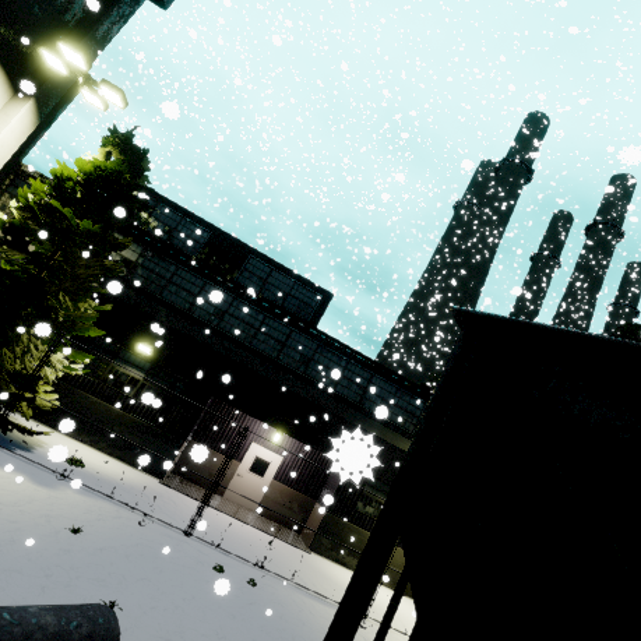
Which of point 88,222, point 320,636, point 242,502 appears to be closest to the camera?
point 320,636

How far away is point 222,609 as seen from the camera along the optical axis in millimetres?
8540

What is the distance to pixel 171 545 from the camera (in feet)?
34.8

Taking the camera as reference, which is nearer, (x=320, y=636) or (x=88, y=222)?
(x=320, y=636)

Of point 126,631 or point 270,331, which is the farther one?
point 270,331

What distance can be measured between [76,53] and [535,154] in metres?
12.4

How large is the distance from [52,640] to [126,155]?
1359cm

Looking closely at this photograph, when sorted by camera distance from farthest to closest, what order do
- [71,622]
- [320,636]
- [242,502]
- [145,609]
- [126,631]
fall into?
[242,502] > [320,636] > [145,609] > [126,631] > [71,622]

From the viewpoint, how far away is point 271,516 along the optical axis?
1878 cm

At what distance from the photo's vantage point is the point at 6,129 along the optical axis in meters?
14.5

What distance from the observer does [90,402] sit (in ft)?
54.5

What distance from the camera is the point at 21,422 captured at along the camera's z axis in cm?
1518

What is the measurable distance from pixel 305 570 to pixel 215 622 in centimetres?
672

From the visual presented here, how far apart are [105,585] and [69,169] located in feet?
36.1

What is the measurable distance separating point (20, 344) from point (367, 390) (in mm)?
11921

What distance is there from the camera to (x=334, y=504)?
17375mm

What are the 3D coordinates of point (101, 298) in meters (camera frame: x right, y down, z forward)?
(-8.07, -0.78, 17.39)

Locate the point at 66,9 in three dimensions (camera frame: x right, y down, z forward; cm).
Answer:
(-776, -957, 1484)

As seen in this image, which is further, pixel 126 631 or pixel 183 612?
pixel 183 612

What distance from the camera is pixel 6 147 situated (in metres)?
14.8

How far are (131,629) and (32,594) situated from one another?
1.42 metres

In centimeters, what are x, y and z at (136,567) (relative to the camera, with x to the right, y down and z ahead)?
(-344, 469, 859)

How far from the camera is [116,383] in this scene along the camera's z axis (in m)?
17.0
